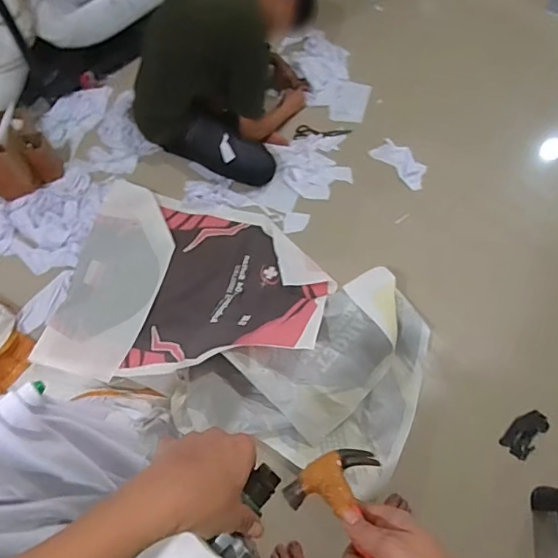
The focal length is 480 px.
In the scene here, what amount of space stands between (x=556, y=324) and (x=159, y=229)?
4.052 ft

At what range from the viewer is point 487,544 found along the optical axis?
1.23 meters

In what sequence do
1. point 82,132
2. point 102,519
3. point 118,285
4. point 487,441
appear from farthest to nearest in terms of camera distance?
1. point 82,132
2. point 118,285
3. point 487,441
4. point 102,519

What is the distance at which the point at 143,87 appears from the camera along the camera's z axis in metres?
1.69

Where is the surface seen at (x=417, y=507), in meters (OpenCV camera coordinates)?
(0.383, 0.635, 1.335)

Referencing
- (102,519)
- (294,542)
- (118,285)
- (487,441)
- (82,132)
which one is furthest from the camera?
(82,132)

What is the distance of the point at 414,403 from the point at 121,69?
169.3cm

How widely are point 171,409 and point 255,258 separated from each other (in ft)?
1.78

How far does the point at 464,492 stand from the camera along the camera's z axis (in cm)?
130.2

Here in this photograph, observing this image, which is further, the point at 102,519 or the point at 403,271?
the point at 403,271

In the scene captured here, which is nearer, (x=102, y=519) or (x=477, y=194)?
(x=102, y=519)

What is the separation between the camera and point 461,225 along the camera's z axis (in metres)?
1.58

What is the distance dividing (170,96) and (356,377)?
1124 millimetres

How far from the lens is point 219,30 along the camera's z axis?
151.3cm

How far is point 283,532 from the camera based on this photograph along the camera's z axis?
4.054 feet

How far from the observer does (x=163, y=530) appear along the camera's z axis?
1.117ft

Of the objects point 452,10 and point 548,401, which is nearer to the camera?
point 548,401

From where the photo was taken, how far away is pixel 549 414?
1352 mm

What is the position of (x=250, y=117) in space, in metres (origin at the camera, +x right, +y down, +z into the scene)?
(-0.100, -0.559, 1.667)

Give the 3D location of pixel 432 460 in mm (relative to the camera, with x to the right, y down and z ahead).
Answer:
(442, 522, 1386)

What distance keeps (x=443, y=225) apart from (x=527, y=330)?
16.62 inches

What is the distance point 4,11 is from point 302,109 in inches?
41.50

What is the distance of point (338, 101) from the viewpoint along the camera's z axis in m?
1.88
